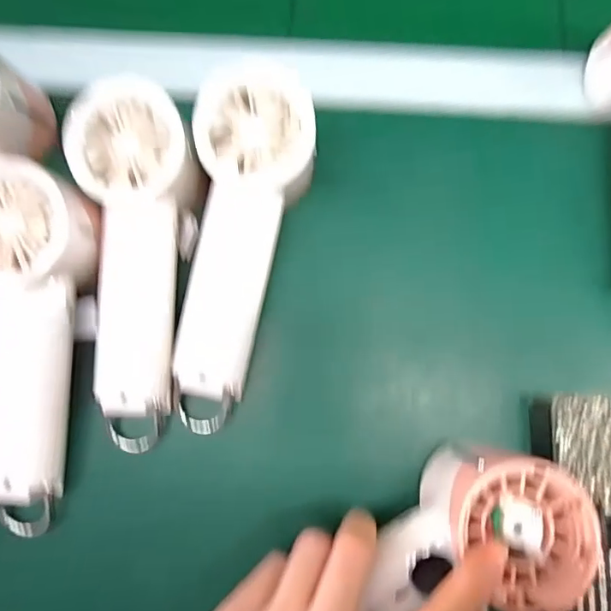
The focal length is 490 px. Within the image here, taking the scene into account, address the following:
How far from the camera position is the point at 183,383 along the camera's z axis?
0.265 m

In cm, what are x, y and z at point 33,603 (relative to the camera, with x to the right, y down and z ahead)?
(-18.4, 20.0, 33.5)

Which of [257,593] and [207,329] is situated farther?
[207,329]

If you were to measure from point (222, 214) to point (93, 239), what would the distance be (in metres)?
0.072

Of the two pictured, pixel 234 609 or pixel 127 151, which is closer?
pixel 234 609

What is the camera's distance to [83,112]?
24.6 cm

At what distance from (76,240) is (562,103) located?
32.1 cm

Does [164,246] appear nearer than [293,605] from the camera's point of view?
No

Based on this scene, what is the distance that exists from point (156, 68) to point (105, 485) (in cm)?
29.8

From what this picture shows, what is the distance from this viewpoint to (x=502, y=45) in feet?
1.375

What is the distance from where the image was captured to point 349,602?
20.9 centimetres

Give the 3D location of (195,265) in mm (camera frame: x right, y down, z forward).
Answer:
(-62, -23, 270)

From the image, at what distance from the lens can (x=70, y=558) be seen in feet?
1.140

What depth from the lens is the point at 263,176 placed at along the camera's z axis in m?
0.259

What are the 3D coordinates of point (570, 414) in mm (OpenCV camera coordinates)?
(139, 57, 269)

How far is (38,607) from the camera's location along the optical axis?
0.336 m

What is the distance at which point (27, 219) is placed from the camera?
0.803ft

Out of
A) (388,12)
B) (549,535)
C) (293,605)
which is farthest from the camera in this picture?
(388,12)

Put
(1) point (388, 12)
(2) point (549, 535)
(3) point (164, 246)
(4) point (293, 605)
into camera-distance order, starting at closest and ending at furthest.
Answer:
(4) point (293, 605) < (2) point (549, 535) < (3) point (164, 246) < (1) point (388, 12)

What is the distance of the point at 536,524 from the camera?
0.236 meters

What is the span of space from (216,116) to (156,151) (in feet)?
0.124

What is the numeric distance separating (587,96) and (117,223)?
31.1cm

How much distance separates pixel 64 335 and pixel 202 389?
0.269 ft
